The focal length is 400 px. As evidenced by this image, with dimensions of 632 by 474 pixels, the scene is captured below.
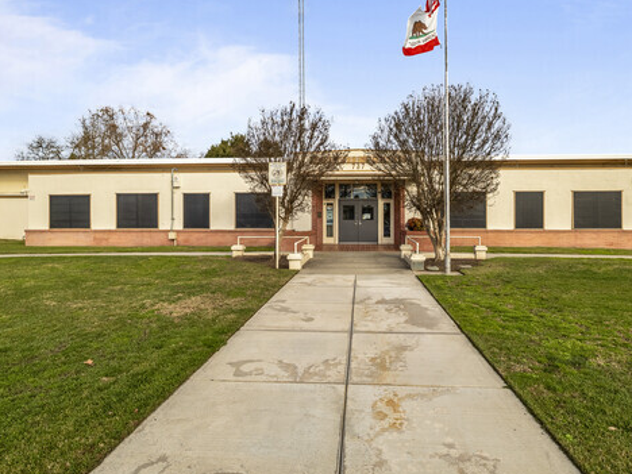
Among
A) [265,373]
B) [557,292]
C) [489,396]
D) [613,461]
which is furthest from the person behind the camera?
[557,292]

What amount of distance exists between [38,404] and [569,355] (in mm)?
6065

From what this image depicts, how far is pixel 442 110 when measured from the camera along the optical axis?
44.6ft

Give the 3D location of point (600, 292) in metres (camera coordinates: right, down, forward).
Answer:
(6.79, 1.31, 9.16)

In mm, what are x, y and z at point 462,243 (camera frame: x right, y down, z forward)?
(7536, 322, 19998)

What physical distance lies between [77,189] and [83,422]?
72.9 feet

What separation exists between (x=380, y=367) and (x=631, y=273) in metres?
11.0

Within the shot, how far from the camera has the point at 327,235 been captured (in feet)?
68.6

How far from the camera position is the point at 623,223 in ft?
62.5

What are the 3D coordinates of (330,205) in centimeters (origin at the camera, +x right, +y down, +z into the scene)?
(79, -166, 2082)

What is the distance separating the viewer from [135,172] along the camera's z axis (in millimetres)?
22296

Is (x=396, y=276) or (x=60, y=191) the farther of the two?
(x=60, y=191)

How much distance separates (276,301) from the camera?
870 centimetres

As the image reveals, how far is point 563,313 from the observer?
7.27m

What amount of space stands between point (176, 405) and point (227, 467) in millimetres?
1233

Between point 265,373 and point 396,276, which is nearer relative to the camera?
point 265,373

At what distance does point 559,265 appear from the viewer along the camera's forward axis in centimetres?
1323

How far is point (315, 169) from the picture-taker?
51.4 ft

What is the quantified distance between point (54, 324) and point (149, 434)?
4.60 metres

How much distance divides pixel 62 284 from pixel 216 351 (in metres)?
7.53

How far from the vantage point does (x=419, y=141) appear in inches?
544

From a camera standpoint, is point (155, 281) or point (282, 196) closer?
point (155, 281)

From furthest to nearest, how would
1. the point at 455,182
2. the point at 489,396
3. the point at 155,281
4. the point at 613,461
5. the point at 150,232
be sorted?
the point at 150,232
the point at 455,182
the point at 155,281
the point at 489,396
the point at 613,461
